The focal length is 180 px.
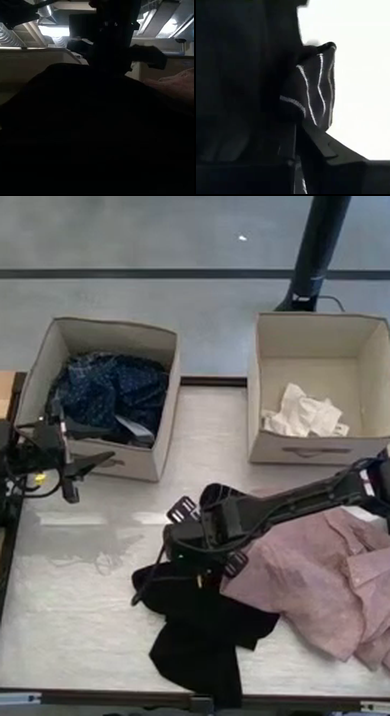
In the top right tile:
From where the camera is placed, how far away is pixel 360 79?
7.63 inches

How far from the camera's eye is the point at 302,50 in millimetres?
139

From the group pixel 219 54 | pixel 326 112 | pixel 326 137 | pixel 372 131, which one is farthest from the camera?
pixel 372 131

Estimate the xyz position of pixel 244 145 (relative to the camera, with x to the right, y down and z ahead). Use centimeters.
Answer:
(-3.8, 3.8, 13.6)

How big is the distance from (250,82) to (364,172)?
0.325 feet

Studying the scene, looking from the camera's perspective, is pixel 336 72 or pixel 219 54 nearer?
pixel 219 54

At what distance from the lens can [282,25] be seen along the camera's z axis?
12.4 centimetres

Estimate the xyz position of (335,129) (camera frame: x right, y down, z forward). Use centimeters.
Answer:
(4.8, 3.7, 20.0)

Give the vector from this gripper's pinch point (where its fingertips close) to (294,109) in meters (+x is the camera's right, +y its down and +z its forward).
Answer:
(-0.001, -0.010, 0.009)

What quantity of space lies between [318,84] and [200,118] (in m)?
0.091

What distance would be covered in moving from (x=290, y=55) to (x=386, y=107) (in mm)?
151

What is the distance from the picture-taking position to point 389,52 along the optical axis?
0.654 ft

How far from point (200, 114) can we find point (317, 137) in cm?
8.4

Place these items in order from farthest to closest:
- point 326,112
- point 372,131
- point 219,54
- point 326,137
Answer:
point 372,131, point 326,112, point 219,54, point 326,137

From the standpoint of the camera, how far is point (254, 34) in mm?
112

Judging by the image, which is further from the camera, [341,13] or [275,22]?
[341,13]

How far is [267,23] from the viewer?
11.7 cm

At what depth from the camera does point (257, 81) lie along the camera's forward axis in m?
0.123

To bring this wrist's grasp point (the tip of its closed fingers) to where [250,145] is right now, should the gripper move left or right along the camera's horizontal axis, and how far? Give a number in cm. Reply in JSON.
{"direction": "left", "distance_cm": 3.6}

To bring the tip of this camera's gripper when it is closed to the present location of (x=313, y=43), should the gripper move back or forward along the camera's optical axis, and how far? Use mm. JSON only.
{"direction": "forward", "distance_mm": 52}

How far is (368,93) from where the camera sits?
0.204 metres

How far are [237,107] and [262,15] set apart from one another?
0.216ft

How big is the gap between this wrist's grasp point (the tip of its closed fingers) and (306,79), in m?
0.039

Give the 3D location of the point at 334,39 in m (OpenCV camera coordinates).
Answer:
(0.038, -0.054, 0.167)

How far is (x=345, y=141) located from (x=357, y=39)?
0.115 meters

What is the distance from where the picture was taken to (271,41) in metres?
0.122

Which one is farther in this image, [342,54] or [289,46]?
[342,54]
